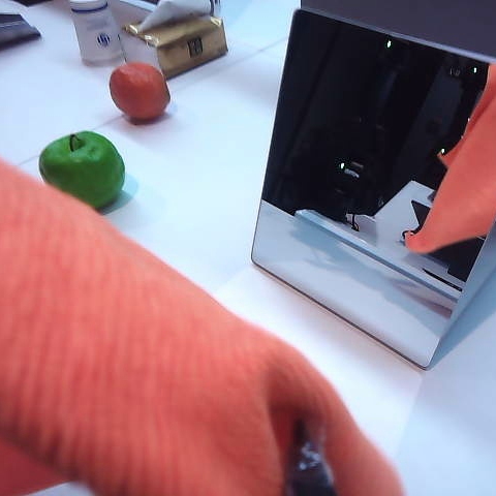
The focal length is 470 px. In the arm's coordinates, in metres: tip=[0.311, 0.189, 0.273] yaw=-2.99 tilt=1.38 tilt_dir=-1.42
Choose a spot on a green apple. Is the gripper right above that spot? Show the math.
Green apple: at (81, 164)
Going straight down, the gripper lands: below the image
Offset right in the image: about -0.228 m
Offset up in the image: about 0.349 m
Image right, in the arm's axes = (cos(yaw), sin(yaw)) = (cos(-2.99), sin(-2.99)) = (-0.989, -0.151)
Image up, in the arm's axes = (-sin(yaw), cos(yaw)) = (0.151, -0.989)
Move = offset right * image right + offset up * image up = -0.228 * (-0.989, -0.151) + 0.349 * (0.151, -0.989) = (0.278, -0.311) m
Goal = tip + move = (0.311, 0.189) + (0.278, -0.311) = (0.589, -0.122) m
Length of the move = sqrt(0.278^2 + (-0.311)^2) = 0.417 m
Lined up (within 0.02 m)? 0.417 >= 0.02, so no
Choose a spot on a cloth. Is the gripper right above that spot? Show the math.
Cloth: at (483, 164)
Going straight down, the gripper lands: below the image
Offset right in the image: about 0.111 m
Offset up in the image: about 0.213 m
Image right, in the arm's axes = (cos(yaw), sin(yaw)) = (cos(-2.99), sin(-2.99)) = (-0.989, -0.151)
Image up, in the arm's axes = (-sin(yaw), cos(yaw)) = (0.151, -0.989)
Move = offset right * image right + offset up * image up = 0.111 * (-0.989, -0.151) + 0.213 * (0.151, -0.989) = (-0.078, -0.227) m
Goal = tip + move = (0.311, 0.189) + (-0.078, -0.227) = (0.233, -0.038) m
Length of the move = sqrt((-0.078)^2 + (-0.227)^2) = 0.240 m
Lined up (within 0.02 m)? 0.240 >= 0.02, so no
